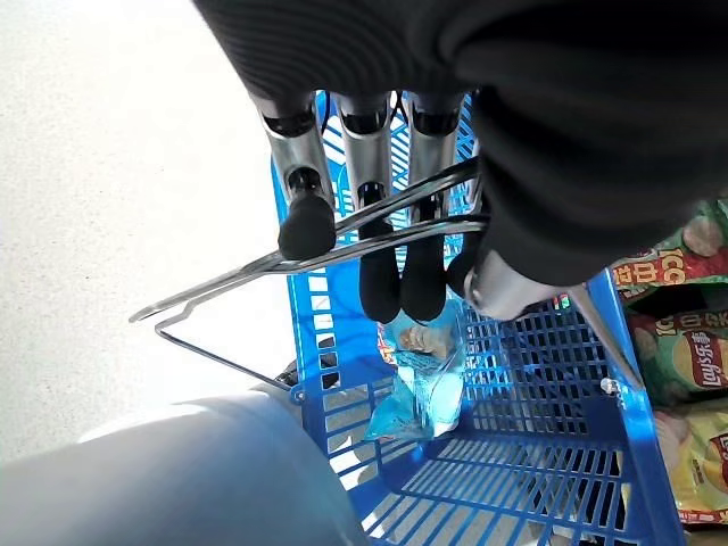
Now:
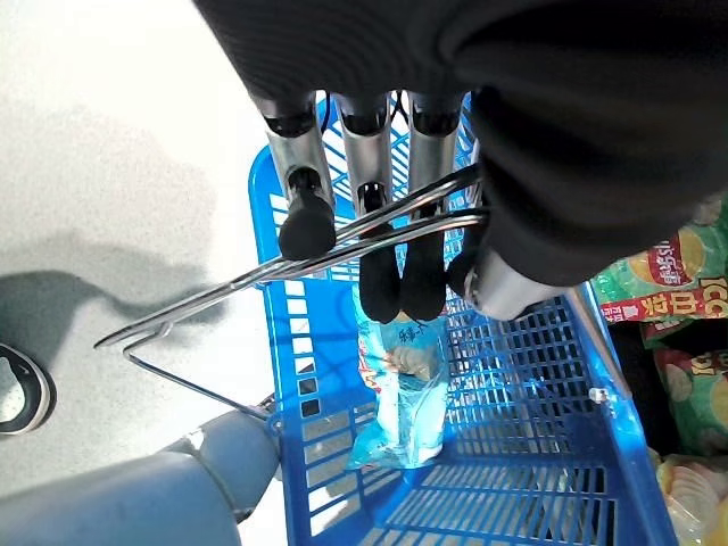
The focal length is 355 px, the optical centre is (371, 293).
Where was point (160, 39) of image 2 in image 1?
[143, 37]
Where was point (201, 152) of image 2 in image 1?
[194, 150]
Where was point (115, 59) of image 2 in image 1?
[100, 60]
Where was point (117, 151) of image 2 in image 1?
[111, 153]
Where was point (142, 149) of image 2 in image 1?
[136, 150]
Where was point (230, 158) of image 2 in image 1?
[222, 155]
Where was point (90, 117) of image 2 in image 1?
[81, 120]
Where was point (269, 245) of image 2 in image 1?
hidden
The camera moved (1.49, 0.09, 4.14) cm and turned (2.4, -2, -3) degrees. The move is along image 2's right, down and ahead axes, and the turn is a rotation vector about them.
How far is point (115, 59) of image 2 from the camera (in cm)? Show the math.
In image 1: (100, 60)
Lens distortion: small
With the camera's turn undone = (100, 60) rotated by (-2.4, 2, 3) degrees = (137, 73)
Disparity in x = 137 - 115 = 22 px
Pixels from centre = 137 - 371 = -234 px
Depth = (focal length * move right - pixels from centre * move ahead) / disparity = (355 * 1.49 - (-234) * 4.14) / 22 = (528.95 - (-968.76)) / 22 = 1497.71 / 22 = 68.1 cm
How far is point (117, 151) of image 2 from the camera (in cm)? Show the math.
In image 1: (111, 153)
Lens distortion: small
With the camera's turn undone = (111, 153) rotated by (-2.4, 2, 3) degrees = (140, 161)
Disparity in x = 140 - 117 = 23 px
Pixels from centre = 140 - 371 = -231 px
Depth = (focal length * move right - pixels from centre * move ahead) / disparity = (355 * 1.49 - (-231) * 4.14) / 23 = (528.95 - (-956.34)) / 23 = 1485.29 / 23 = 64.6 cm
